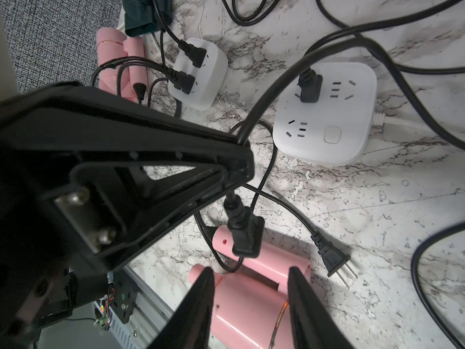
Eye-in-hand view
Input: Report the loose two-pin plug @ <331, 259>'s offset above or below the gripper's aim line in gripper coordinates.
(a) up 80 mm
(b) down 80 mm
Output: (b) down 80 mm
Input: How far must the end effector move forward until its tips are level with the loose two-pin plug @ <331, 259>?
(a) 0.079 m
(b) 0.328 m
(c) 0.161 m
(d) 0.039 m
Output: (a) 0.079 m
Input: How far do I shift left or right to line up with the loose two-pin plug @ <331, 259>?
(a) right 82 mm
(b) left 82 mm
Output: (a) right 82 mm
